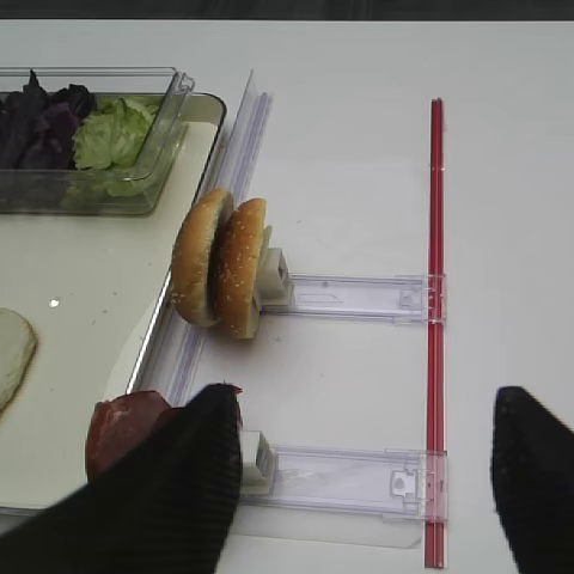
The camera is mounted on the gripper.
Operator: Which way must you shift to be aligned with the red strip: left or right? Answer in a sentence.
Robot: I'm going with right.
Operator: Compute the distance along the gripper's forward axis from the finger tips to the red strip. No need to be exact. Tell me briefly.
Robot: Something like 0.15 m.
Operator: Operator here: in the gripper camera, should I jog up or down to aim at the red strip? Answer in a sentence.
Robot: It's down.
